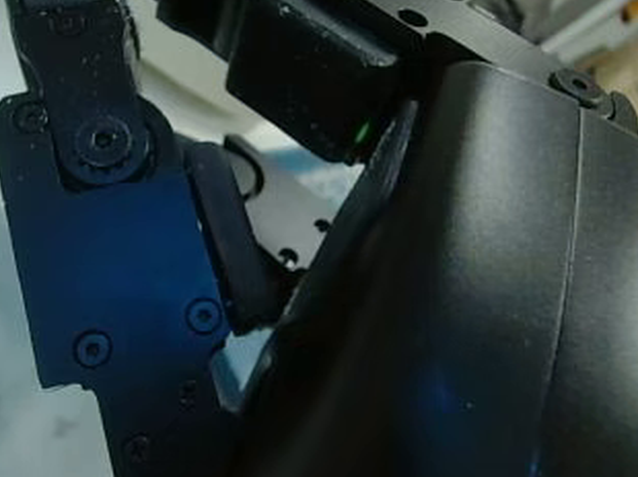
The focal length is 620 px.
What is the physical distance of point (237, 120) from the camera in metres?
0.227

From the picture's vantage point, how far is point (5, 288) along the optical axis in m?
0.135

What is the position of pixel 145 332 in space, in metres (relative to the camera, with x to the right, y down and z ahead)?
(-0.022, 0.012, 0.076)

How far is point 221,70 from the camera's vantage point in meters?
0.210

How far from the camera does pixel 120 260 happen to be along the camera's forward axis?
2.97 inches

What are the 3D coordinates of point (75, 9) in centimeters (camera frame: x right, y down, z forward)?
(-3.0, -2.8, 7.2)

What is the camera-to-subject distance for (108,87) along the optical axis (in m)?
0.074

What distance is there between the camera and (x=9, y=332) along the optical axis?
13.1 centimetres

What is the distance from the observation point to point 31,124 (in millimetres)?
75

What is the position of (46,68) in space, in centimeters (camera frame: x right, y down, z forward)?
(-3.4, -2.1, 7.2)

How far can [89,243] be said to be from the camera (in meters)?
0.075

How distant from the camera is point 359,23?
0.300ft
